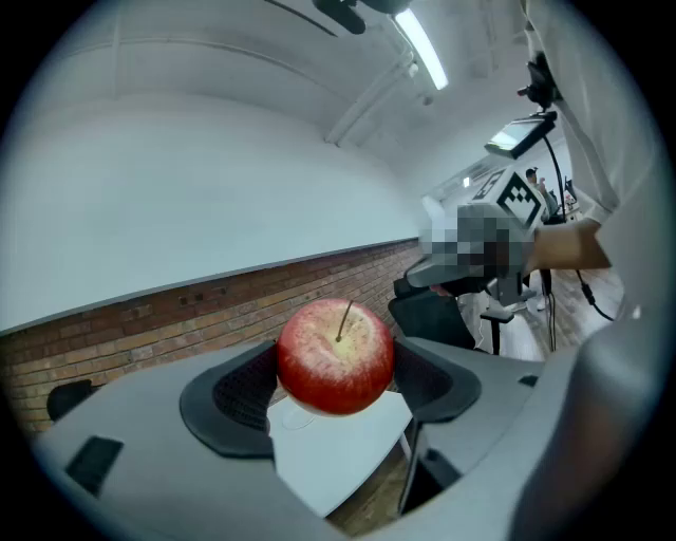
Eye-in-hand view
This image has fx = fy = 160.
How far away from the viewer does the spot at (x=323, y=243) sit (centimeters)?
101.8 cm.
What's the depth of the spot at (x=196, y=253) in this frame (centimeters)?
53.5 cm.
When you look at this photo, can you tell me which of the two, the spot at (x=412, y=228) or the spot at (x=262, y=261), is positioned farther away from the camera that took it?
The spot at (x=412, y=228).
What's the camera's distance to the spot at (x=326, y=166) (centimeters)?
139.6 cm.
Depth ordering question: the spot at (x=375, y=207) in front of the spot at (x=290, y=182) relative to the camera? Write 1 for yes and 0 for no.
0
